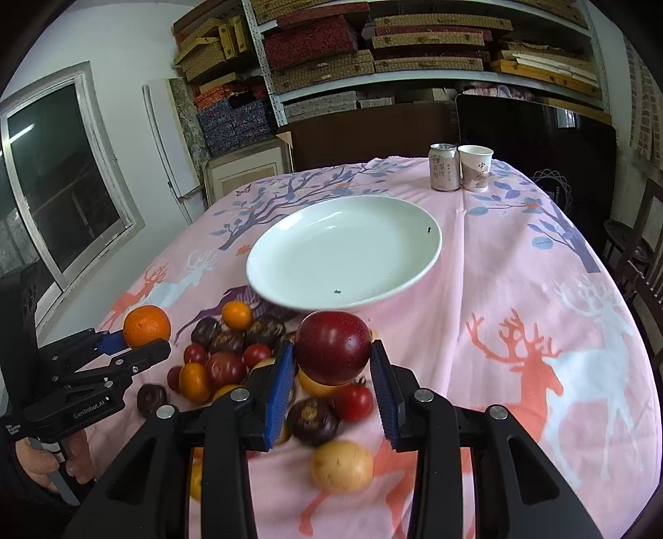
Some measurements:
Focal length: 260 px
Does the dark red plum span more than 7 centimetres in width? True or false? false
How must the white plate at 344,253 translate in the camera frame (left/right, up/down, forward/back) to arrive where the dark red plum at 332,347 is? Give it in cm. Positive means right and down and forward. -1.5, 6.9, -23.7
Taking the dark red plum as reference, does the orange at 146,326 lie to the right or left of it in the picture? left
Okay, so there's the white plate at 344,253. Is the orange at 146,326 farther from the camera than that, or closer? closer
